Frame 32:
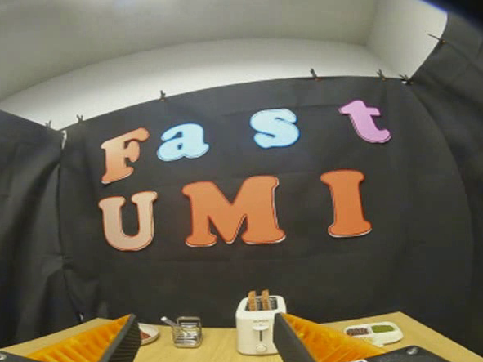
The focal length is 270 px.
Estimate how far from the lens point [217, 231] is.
0.998 meters

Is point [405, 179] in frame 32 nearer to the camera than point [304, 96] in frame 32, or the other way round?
point [405, 179] in frame 32

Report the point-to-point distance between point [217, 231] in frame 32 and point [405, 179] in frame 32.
0.788 meters

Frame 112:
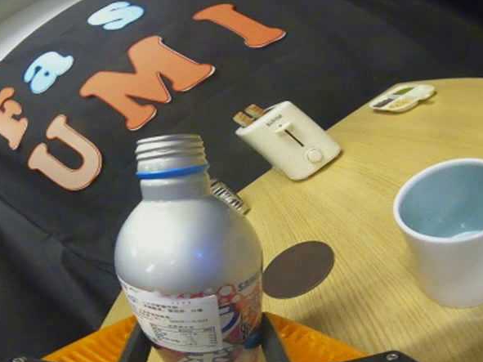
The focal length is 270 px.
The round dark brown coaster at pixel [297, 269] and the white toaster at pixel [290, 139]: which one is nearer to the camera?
the round dark brown coaster

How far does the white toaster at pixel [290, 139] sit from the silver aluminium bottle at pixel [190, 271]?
0.410 meters

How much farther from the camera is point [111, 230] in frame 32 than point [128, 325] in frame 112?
0.994 meters

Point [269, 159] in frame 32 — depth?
1.039 meters

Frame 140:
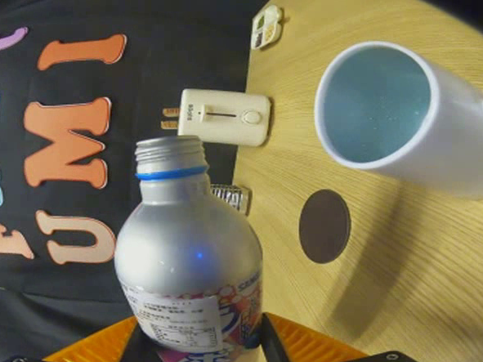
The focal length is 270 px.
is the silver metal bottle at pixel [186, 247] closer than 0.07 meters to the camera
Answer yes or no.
no

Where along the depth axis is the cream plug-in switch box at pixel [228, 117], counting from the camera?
0.444 meters

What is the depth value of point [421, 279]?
0.128 meters

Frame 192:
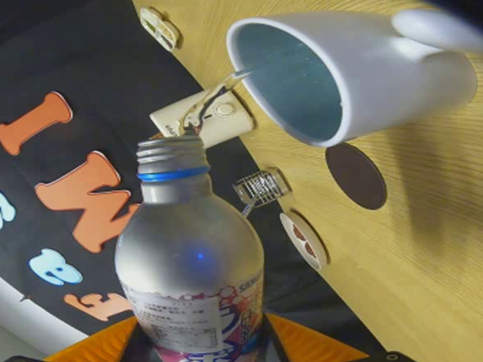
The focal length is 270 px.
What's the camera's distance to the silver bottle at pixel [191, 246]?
0.090 meters

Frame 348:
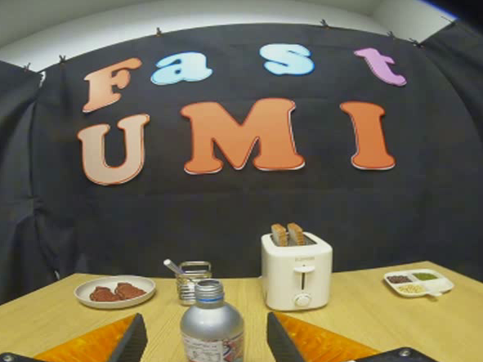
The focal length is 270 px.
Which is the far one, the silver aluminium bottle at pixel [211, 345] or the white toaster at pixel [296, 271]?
the white toaster

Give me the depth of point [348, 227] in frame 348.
0.800 meters

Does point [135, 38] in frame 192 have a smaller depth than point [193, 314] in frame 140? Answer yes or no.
no

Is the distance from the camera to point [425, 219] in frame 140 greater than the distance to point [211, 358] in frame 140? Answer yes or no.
yes

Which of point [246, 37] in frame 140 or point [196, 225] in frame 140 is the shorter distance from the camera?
point [196, 225] in frame 140

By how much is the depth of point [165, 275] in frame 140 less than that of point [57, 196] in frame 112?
0.842 meters

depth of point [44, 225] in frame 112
0.969 meters

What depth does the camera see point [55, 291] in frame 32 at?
0.967 meters

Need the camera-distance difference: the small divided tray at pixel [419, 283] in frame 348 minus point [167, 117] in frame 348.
-0.417 meters

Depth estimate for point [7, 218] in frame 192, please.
0.712 meters

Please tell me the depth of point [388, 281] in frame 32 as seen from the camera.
0.817 meters

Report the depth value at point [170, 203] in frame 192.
0.098 meters

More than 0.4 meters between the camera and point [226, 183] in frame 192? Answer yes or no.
yes

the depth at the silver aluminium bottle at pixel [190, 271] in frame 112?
0.085 meters

